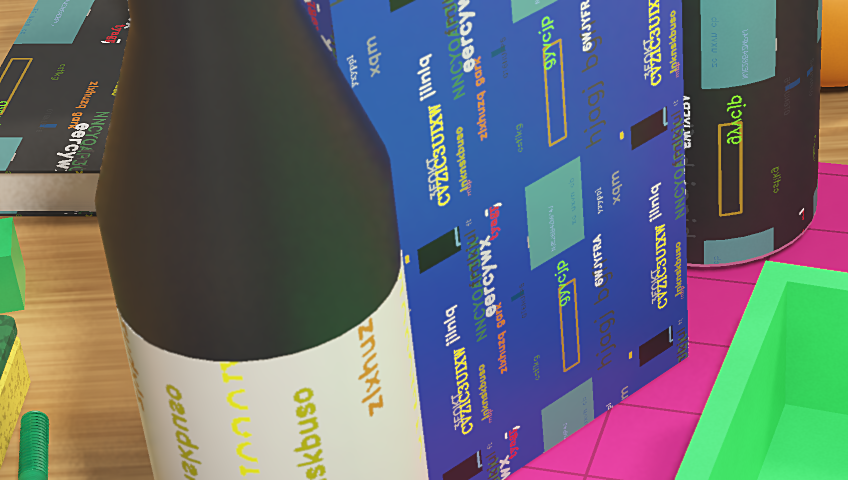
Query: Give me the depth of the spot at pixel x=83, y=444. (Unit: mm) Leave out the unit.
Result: 571
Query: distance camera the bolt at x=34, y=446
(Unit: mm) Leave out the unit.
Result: 558
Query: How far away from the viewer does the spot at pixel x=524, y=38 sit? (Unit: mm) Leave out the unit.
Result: 479
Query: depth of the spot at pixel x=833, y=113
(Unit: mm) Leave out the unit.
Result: 672
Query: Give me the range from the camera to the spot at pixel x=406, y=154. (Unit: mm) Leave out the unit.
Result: 469
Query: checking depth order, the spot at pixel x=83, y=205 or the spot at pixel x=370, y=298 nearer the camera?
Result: spot at pixel x=370, y=298
